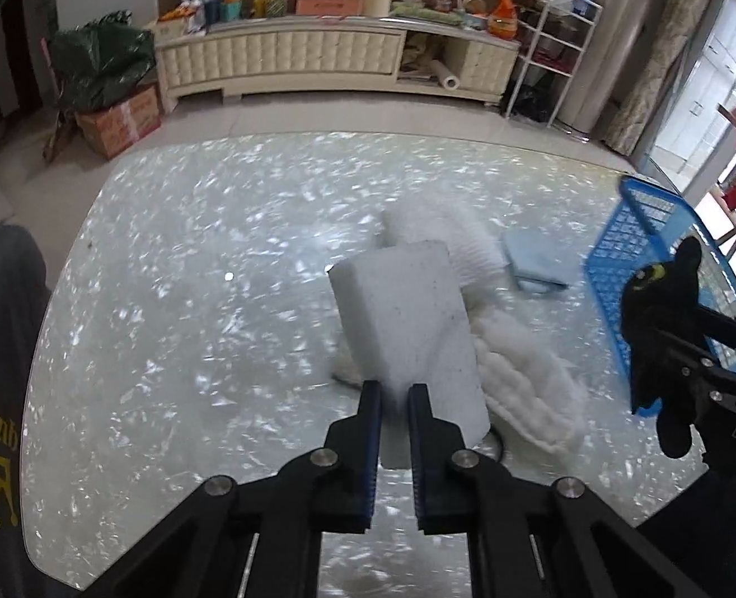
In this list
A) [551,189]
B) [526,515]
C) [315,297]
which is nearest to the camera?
[526,515]

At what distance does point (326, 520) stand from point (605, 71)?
2132 mm

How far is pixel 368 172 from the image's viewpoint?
0.423 m

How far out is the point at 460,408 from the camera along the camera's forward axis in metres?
0.133

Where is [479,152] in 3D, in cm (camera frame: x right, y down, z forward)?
(17.3, -23.3, 48.8)

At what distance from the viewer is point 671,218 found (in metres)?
0.313

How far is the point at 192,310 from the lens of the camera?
0.970 ft

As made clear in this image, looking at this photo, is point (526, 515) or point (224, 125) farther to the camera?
point (224, 125)

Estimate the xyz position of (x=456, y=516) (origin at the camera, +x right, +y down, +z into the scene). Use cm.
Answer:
(1.8, 4.6, 6.1)

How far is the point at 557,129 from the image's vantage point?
5.116ft

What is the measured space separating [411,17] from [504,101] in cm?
68.1

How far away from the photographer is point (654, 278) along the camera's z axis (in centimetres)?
15.1

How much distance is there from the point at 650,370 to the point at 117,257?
1.642 feet

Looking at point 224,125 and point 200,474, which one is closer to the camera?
point 200,474

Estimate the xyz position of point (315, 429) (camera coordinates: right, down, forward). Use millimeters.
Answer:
(-42, 101, 252)

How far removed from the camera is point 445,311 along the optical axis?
13.5 centimetres

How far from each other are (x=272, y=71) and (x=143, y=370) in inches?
58.08

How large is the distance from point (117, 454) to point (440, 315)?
0.943ft

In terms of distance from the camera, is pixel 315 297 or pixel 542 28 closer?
pixel 315 297

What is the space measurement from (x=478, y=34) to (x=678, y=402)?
1673 mm

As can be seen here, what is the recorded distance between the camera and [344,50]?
1214 mm

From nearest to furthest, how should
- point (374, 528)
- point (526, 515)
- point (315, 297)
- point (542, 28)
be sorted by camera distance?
point (526, 515) → point (374, 528) → point (315, 297) → point (542, 28)

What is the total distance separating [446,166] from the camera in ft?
1.486
